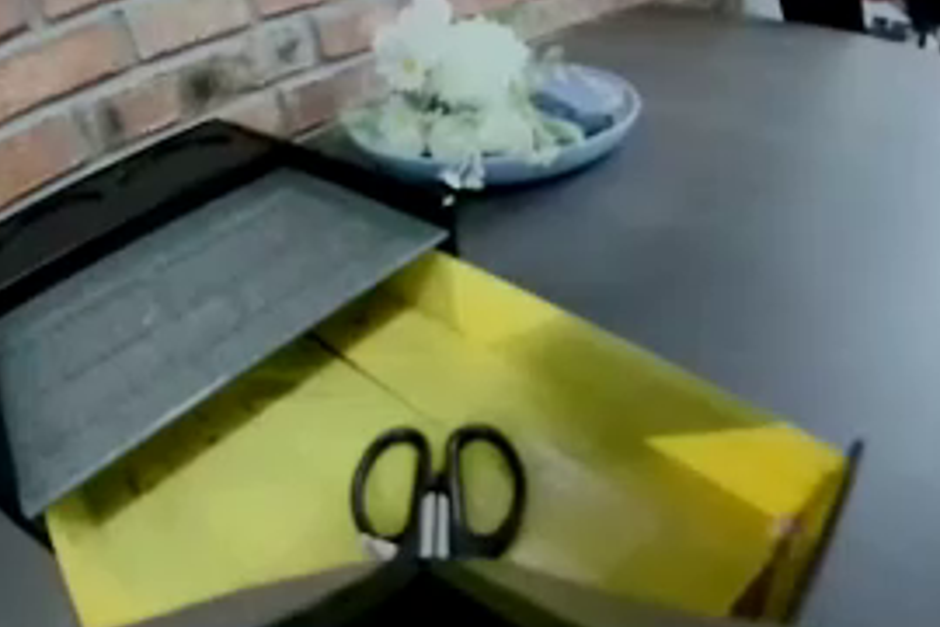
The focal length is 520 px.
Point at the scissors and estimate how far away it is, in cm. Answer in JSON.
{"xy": [440, 531], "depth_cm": 17.8}
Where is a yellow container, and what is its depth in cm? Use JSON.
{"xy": [673, 492], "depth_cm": 17.8}
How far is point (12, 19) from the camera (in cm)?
33.1
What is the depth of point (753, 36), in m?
0.661
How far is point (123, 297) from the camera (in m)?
0.238
